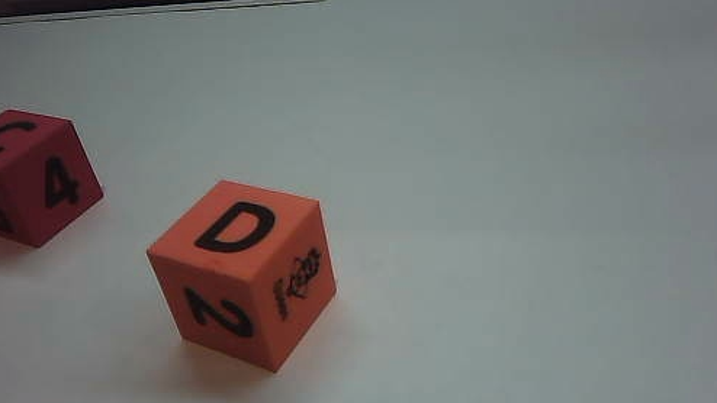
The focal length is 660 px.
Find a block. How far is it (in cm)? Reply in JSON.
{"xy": [243, 264], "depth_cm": 24.1}
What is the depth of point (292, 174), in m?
0.376
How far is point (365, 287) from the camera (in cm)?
29.6
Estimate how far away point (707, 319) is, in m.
0.256
